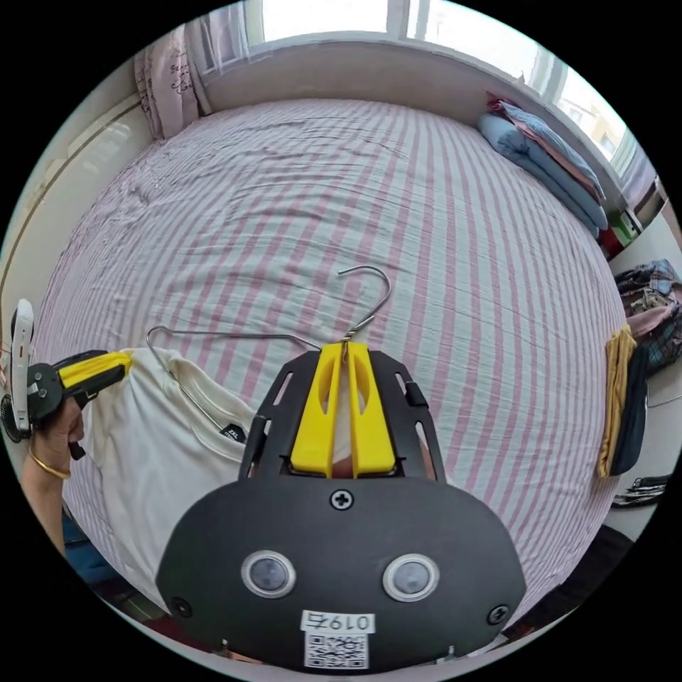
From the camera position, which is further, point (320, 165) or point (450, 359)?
point (320, 165)

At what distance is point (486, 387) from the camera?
0.168m

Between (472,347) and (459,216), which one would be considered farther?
(459,216)

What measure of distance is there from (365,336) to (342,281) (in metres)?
0.061

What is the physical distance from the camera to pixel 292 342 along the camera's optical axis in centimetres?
17.9

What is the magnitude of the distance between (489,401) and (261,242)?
0.306m

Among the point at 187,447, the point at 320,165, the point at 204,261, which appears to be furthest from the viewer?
the point at 320,165

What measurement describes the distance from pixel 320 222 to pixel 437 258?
0.145 metres

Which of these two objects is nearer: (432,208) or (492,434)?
(492,434)

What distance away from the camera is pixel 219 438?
14.8cm

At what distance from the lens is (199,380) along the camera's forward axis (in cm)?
16.4

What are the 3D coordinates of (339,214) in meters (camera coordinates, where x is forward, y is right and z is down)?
(0.214, -0.004, -0.158)

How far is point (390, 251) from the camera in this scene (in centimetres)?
20.3

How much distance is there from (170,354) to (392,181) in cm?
37.4

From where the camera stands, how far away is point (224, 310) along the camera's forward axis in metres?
0.189

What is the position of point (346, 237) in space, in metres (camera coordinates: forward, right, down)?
(0.206, 0.004, -0.121)

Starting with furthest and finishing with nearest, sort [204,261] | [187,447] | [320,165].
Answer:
1. [320,165]
2. [204,261]
3. [187,447]

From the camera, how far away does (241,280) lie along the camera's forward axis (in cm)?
19.6

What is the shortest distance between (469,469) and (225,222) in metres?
0.423

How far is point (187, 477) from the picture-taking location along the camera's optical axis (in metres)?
0.139

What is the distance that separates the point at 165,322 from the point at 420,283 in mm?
306

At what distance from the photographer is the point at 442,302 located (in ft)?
0.618

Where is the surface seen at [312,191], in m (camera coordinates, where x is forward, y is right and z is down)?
(0.224, -0.043, -0.210)
